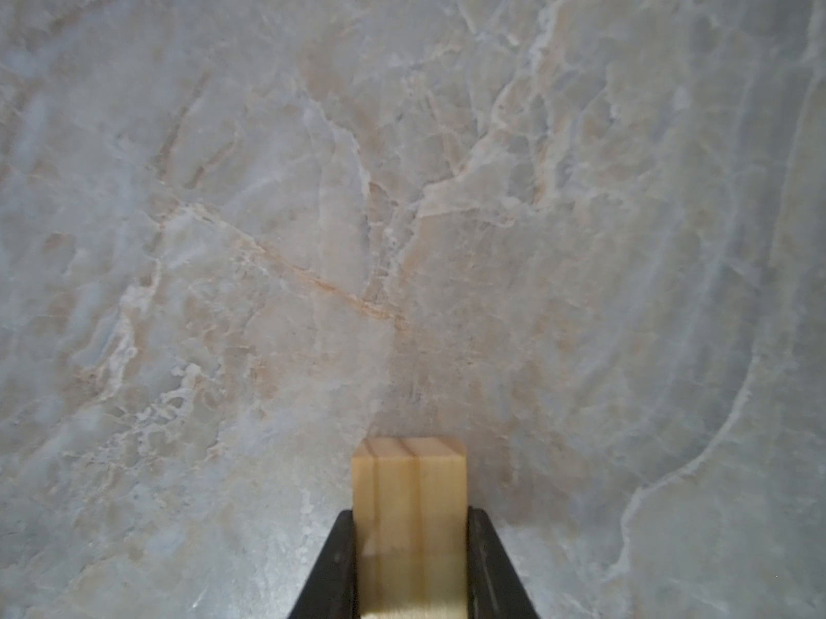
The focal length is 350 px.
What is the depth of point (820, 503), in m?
0.095
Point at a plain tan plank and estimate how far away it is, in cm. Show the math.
Position in the image: (410, 473)
Edges: (355, 528), (465, 528)
Size in the image = 465 - 355 = 110 px
Real size ≈ 2.7 cm
Distance from the camera = focal length * real size / size in the image = 350 * 2.7 / 110 = 8.6 cm
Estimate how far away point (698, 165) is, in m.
0.092
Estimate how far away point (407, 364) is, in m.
0.102
